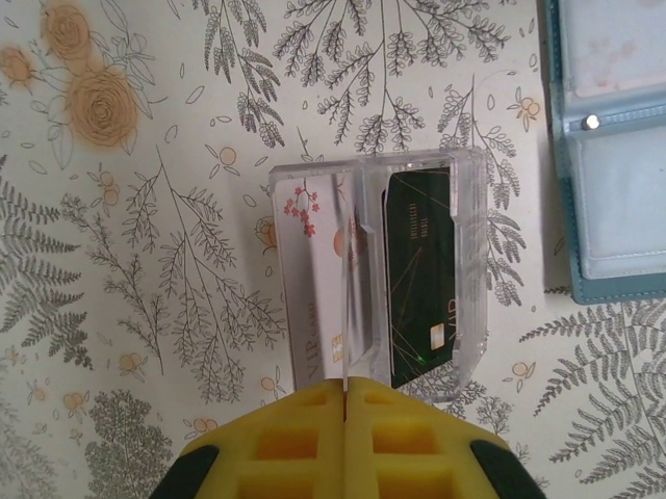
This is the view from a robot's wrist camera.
Prompt: Depth reading at the dark credit card at [420, 270]?
(A) 11 centimetres
(B) 17 centimetres
Response: B

Prompt: how far is the dark credit card at [420, 270] from the pale credit card at [308, 270] in real life
(A) 5 centimetres
(B) 11 centimetres
Response: A

Prompt: What's the depth of the point at [328, 259] in this frame?
(A) 16 centimetres
(B) 25 centimetres
(C) 10 centimetres
Response: A

Prompt: Distance, the point at [367, 392] to the point at [328, 259]?
(A) 8 centimetres
(B) 18 centimetres
Response: A

